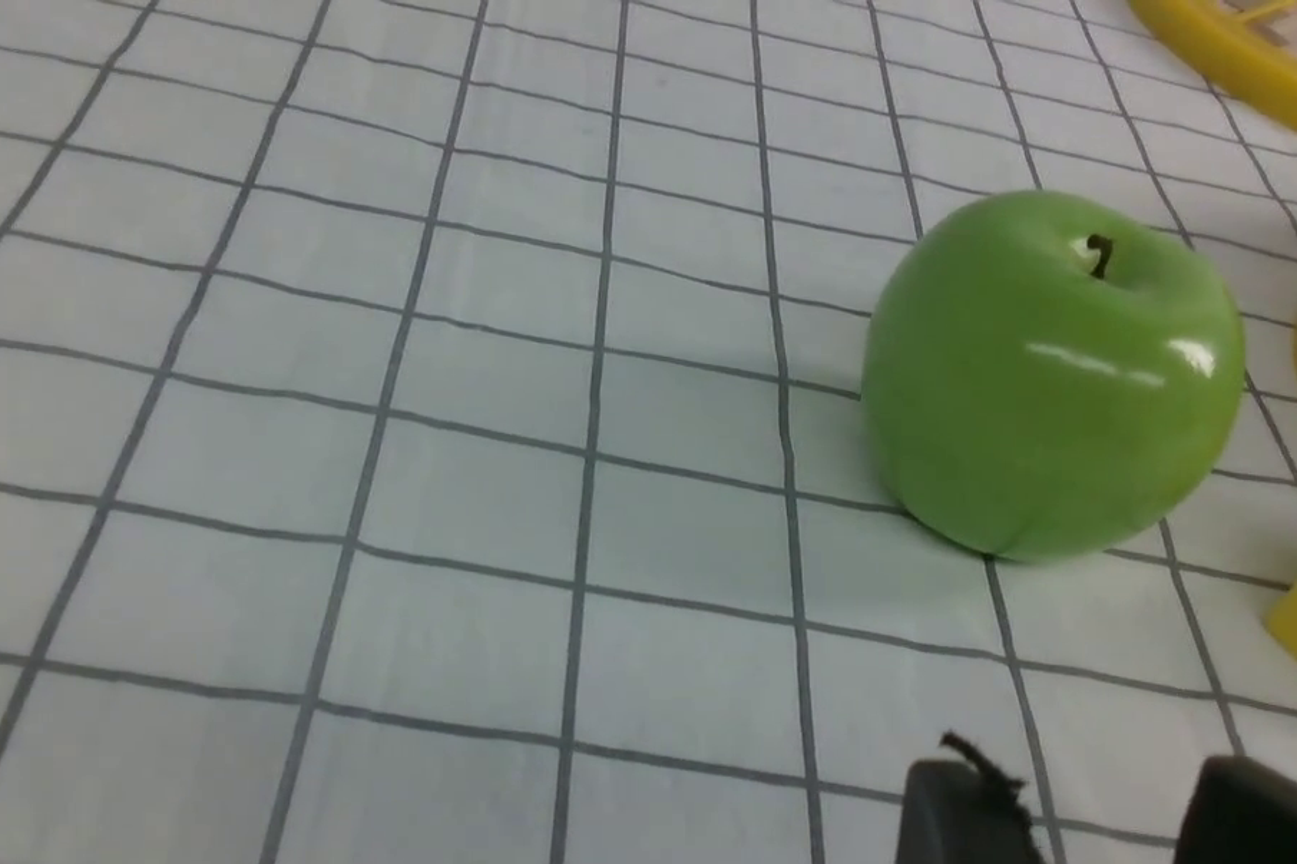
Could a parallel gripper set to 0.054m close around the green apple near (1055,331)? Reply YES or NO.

NO

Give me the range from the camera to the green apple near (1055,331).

approximately 0.259m

